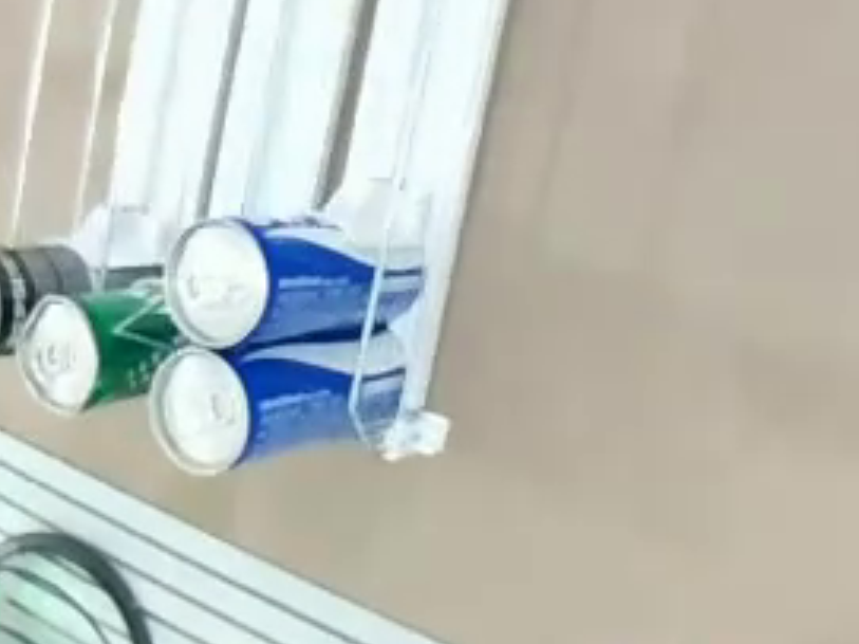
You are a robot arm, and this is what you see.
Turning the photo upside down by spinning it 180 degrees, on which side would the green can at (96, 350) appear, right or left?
Right
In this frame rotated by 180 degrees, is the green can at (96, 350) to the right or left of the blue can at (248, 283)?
Right
